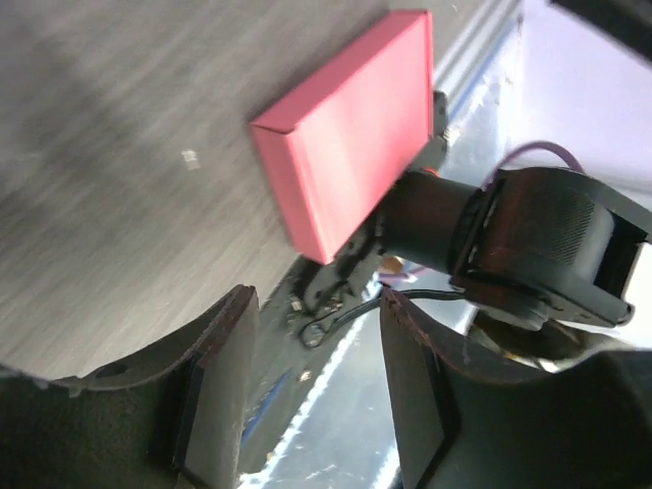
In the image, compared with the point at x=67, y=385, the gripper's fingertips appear higher.
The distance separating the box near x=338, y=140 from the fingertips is 79mm.
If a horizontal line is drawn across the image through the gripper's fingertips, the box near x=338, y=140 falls above it.
